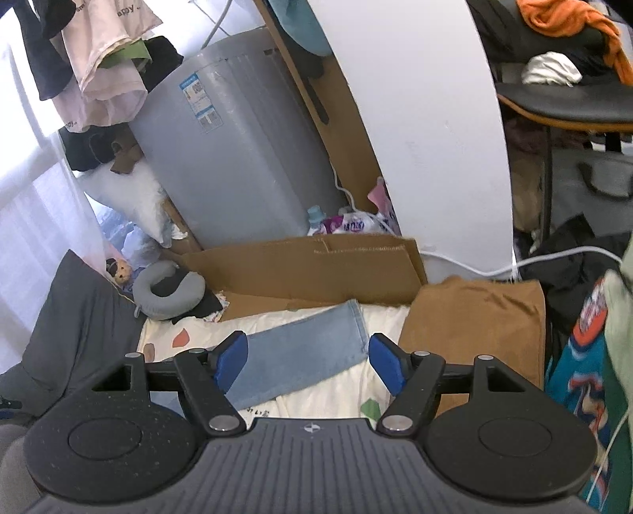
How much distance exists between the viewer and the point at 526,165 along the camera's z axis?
569mm

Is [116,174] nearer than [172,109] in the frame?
No

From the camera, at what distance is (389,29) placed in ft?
1.072

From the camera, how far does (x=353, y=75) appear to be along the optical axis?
39.8cm

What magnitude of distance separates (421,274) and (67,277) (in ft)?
3.737

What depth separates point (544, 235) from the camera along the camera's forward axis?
0.561 m

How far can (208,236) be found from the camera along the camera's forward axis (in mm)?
992

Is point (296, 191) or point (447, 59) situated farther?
point (296, 191)

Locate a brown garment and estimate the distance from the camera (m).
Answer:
(475, 328), 0.443 m

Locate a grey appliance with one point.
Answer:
(237, 158)

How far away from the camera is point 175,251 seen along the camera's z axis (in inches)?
42.06

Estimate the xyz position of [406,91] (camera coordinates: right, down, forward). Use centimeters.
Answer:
(14.6, -27.8, 38.7)

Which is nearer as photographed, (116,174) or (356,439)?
(356,439)

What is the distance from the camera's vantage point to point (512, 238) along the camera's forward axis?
0.485 metres

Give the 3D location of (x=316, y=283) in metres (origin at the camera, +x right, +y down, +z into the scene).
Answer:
(0.006, 0.045, 0.807)

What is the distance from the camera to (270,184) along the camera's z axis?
2.411 feet

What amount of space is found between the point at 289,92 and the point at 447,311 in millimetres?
734

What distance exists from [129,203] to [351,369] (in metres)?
0.918

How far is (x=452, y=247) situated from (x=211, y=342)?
2.499 ft
